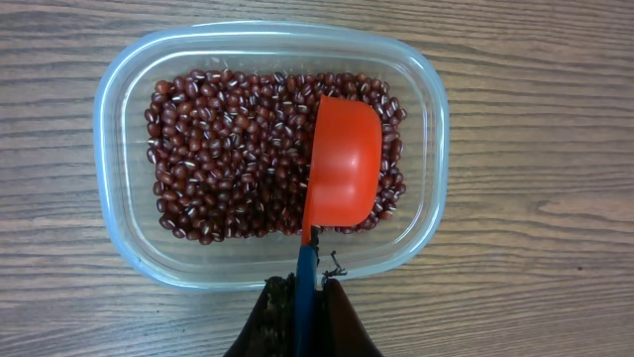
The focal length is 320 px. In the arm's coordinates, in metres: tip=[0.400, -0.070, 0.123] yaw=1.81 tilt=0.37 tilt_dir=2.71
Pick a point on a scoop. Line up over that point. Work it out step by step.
Scoop: at (347, 142)
Where the gripper would land: (277, 214)
Error right in the image ≈ 0.024 m
Error up in the image ≈ 0.044 m
Image right, in the arm's axes = (cos(yaw), sin(yaw)) = (cos(1.81), sin(1.81)) = (-0.237, 0.972)
Image up, in the arm's axes = (-sin(yaw), cos(yaw)) = (-0.972, -0.237)
Move = error right * image right + error up * image up = 0.024 * (-0.237, 0.972) + 0.044 * (-0.972, -0.237) = (-0.048, 0.013) m
Goal = tip + move = (0.400, -0.070) + (-0.048, 0.013) = (0.352, -0.057) m
Length of the move = sqrt((-0.048)^2 + 0.013^2) = 0.050 m
Lined up already (within 0.02 m)? 0.050 >= 0.02, so no
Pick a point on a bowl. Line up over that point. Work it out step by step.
Bowl: at (252, 46)
Where the gripper would land: (277, 214)
Error right in the image ≈ -0.013 m
Error up in the image ≈ 0.085 m
Image right, in the arm's axes = (cos(yaw), sin(yaw)) = (cos(1.81), sin(1.81)) = (-0.237, 0.972)
Image up, in the arm's axes = (-sin(yaw), cos(yaw)) = (-0.972, -0.237)
Move = error right * image right + error up * image up = -0.013 * (-0.237, 0.972) + 0.085 * (-0.972, -0.237) = (-0.080, -0.033) m
Goal = tip + move = (0.400, -0.070) + (-0.080, -0.033) = (0.320, -0.103) m
Length of the move = sqrt((-0.080)^2 + (-0.033)^2) = 0.087 m
Lined up already (within 0.02 m)? 0.087 >= 0.02, so no
